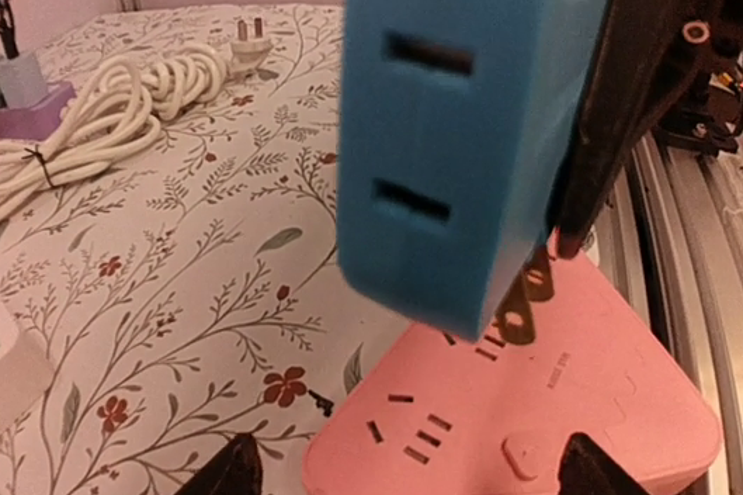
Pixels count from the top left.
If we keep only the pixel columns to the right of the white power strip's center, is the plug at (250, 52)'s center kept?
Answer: yes
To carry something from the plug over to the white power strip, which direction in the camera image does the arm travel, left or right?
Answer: left
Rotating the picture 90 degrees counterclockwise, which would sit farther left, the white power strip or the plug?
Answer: the plug
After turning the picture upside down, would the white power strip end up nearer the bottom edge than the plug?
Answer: no
